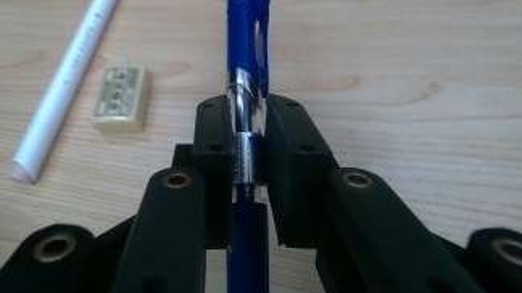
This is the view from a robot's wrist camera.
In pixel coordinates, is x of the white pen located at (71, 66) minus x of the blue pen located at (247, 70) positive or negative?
negative
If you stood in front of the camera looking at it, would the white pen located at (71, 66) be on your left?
no
